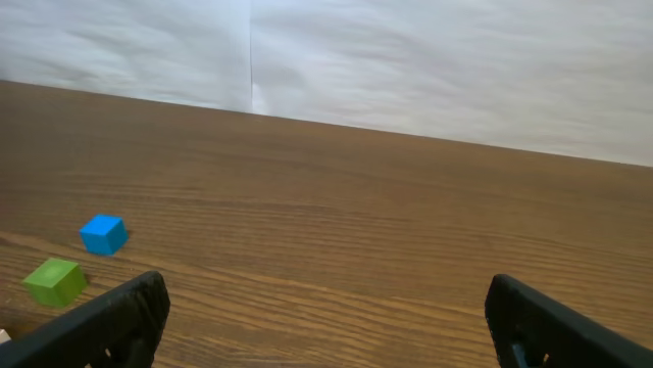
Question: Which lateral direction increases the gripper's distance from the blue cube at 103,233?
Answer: right

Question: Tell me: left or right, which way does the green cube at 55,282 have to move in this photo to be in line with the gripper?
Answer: right

